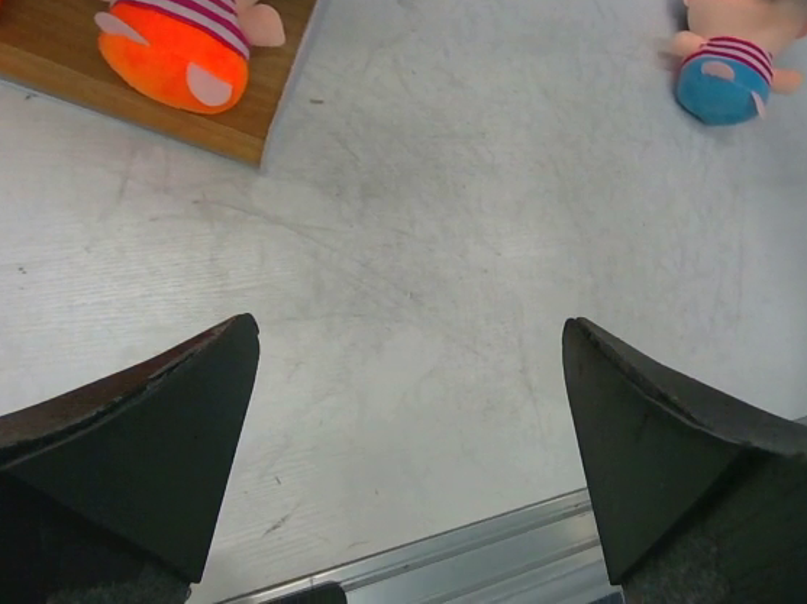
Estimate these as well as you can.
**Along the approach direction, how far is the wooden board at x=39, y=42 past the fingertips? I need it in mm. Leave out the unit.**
261

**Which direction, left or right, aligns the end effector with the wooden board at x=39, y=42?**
left

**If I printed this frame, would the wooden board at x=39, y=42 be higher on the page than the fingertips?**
yes

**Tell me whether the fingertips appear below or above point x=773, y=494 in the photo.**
above

